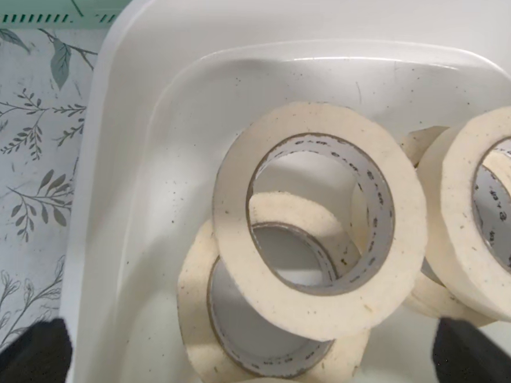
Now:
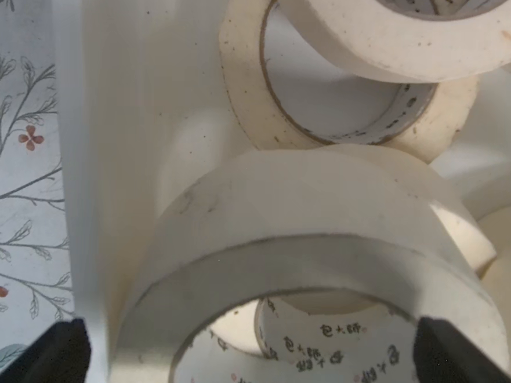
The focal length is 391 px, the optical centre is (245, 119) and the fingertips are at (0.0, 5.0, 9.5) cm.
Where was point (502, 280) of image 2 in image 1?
out of view
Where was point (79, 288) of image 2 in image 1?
out of view
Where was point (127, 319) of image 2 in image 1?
out of view
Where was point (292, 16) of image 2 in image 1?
[229, 273]
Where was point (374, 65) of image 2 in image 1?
[278, 326]
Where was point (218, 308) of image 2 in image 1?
out of view
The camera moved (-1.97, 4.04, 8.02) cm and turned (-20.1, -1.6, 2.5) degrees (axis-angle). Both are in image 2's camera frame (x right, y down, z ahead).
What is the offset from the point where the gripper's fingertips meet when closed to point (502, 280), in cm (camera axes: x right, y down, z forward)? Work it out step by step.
In image 1: out of view, so can't triangulate
Estimated depth ≈ 13.7 cm
Right of the camera ≈ 9.0 cm
Down from the camera ≈ 5.3 cm
From the fingertips = (right, down, depth) − fingertips = (9.0, 5.3, 13.7) − (0.0, 5.0, 9.5) = (9.0, 0.3, 4.2) cm
Would the fingertips close on that exact spot? no
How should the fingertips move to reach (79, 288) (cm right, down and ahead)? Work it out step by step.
In image 1: out of view, so can't triangulate
Estimated depth ≈ 11.7 cm
Right of the camera ≈ -5.0 cm
Down from the camera ≈ 4.8 cm
From the fingertips = (right, down, depth) − fingertips = (-5.0, 4.8, 11.7) − (0.0, 5.0, 9.5) = (-5.0, -0.2, 2.2) cm
Would the fingertips close on that exact spot? no
